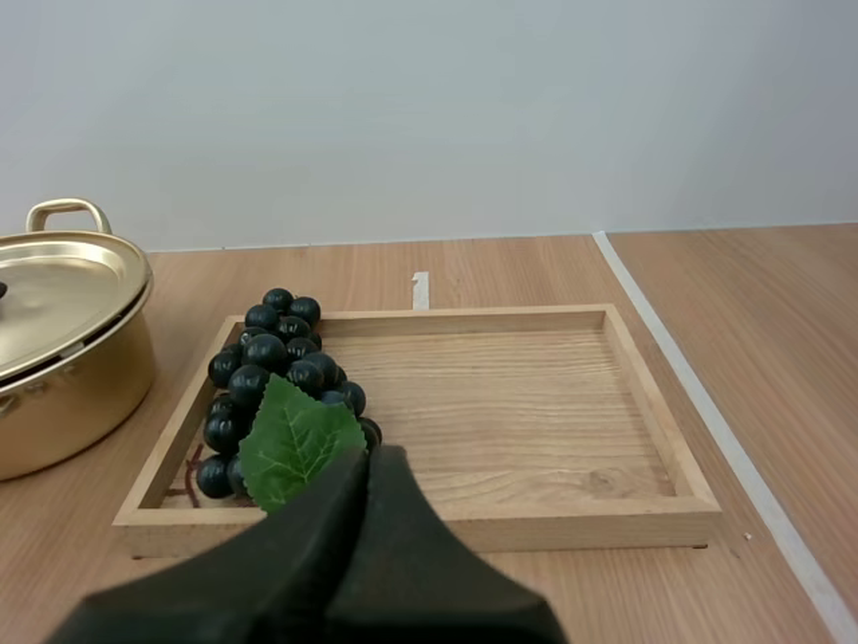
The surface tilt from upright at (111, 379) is 13°.
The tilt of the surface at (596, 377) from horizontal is 1°.
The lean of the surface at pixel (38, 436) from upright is 12°.
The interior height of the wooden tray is 16 millimetres.
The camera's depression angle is 35°.
